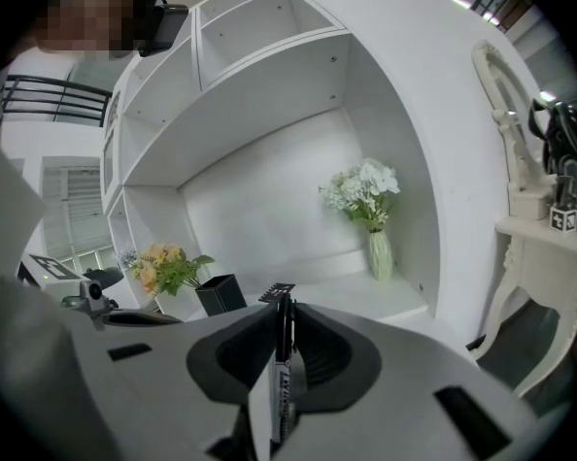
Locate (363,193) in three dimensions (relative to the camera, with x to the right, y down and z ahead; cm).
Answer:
(12.6, -6.2, 22.6)

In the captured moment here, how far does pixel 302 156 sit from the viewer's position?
414 mm

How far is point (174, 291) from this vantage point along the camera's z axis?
26.9 cm

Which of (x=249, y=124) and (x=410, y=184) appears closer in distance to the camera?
(x=410, y=184)

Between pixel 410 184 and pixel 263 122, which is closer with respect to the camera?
pixel 410 184

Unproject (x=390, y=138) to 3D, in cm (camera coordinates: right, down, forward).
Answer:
(17.8, -16.1, 20.0)

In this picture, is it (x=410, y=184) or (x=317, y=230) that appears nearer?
(x=410, y=184)

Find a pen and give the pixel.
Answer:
(279, 397)

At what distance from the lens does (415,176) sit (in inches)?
6.90

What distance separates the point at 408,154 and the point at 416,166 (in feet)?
0.076

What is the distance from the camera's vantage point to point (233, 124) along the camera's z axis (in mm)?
324

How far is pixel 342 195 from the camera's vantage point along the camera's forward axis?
0.258 m

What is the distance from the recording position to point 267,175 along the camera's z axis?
452 millimetres

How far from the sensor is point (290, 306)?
4.27 inches

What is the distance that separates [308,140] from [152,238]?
0.608 m

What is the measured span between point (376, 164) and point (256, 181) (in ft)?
1.159

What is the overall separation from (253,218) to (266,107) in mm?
335

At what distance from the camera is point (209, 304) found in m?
0.354
